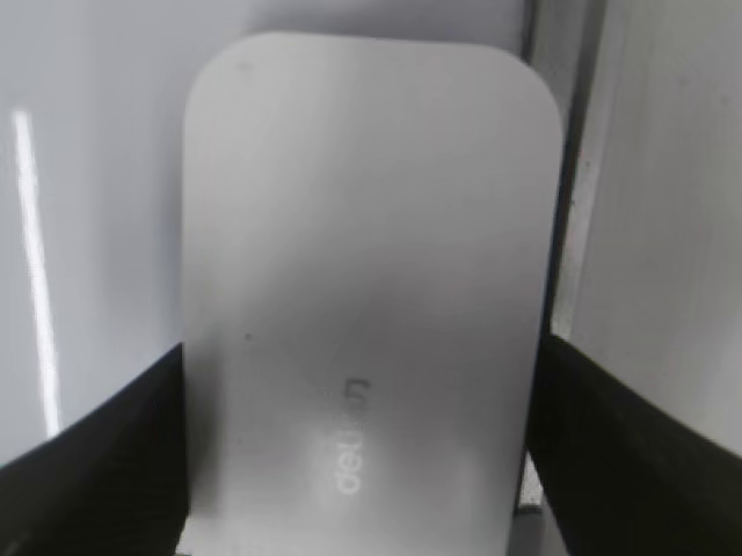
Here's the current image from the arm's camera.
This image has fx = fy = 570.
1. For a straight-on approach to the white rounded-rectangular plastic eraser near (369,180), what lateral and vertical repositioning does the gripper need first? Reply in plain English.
0.0 cm right and 4.5 cm up in the gripper's own frame.
